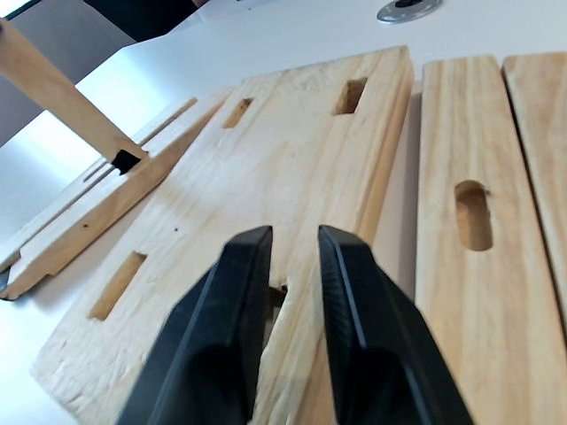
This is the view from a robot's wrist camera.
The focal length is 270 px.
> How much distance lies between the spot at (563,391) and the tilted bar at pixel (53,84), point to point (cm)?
Around 26.9cm.
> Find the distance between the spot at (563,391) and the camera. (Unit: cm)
Around 6.1cm.
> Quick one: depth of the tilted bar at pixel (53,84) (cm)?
Around 16.7cm.
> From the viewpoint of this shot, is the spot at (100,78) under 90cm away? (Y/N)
Y.
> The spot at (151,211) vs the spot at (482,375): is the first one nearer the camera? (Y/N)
N.
